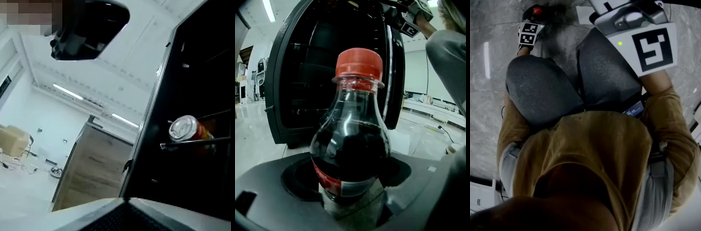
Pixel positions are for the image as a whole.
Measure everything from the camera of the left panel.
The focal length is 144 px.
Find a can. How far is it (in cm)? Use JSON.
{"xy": [187, 131], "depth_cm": 25.5}
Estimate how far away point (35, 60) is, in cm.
224.3
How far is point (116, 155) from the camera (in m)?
0.851
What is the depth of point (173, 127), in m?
0.281
